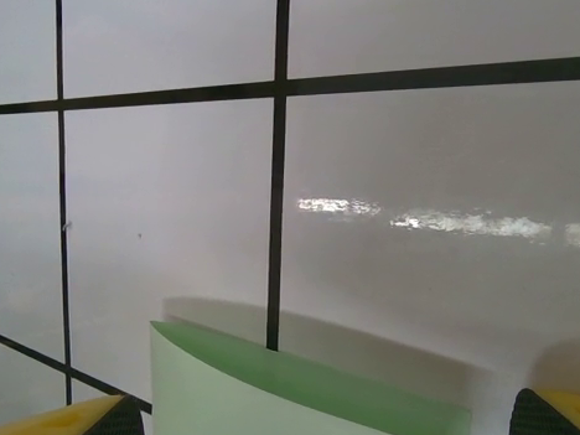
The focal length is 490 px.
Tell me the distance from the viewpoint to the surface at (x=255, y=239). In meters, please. Approx. 0.130 m
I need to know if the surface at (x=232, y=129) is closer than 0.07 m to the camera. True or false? False
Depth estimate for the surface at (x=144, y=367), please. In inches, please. Approx. 6.4 in
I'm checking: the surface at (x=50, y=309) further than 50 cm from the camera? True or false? False
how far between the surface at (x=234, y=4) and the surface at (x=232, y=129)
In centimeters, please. Approx. 3.2 cm
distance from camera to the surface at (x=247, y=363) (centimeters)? Approx. 13.1 cm
